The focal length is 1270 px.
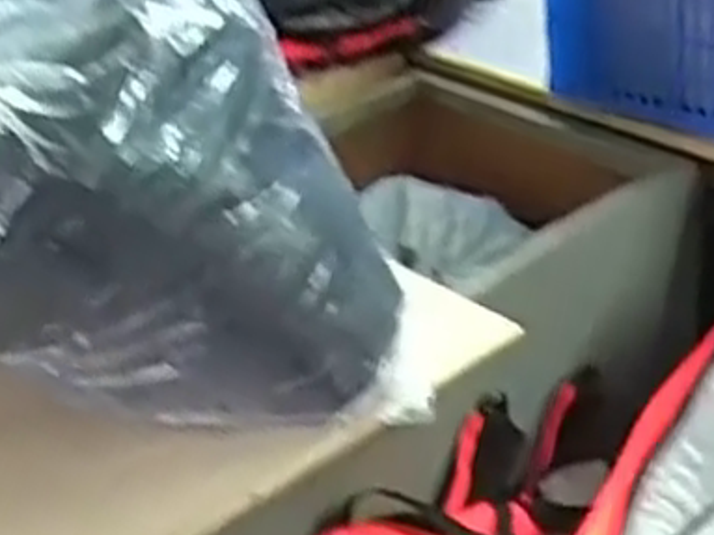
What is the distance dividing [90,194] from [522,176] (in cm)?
71.1

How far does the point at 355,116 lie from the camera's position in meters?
1.465

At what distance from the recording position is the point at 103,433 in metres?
0.950

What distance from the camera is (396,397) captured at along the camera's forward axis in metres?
0.964

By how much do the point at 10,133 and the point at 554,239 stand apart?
550 millimetres

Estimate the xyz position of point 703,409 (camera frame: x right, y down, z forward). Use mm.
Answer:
(288, 118, 1038)

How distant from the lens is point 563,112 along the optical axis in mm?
1317

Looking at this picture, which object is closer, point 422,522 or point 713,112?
point 422,522

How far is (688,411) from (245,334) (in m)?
0.388

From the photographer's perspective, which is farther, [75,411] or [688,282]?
[688,282]

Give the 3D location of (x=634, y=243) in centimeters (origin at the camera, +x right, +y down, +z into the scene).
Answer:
(26.7, -2.3, 120.1)

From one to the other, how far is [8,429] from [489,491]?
41.6cm

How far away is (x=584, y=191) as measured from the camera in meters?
1.375

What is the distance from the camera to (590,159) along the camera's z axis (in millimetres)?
1334

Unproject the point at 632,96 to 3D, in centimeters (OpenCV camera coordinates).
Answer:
(28.0, -17.4, 126.5)

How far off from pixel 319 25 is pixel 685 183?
448 mm

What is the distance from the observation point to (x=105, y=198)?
0.803 m

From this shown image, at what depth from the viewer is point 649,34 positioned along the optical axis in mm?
1218

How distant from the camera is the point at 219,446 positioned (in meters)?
0.926

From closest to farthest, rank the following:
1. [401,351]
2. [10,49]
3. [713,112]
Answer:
[10,49] → [401,351] → [713,112]

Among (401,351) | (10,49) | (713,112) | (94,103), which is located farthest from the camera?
(713,112)

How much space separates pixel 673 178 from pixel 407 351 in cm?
38.2
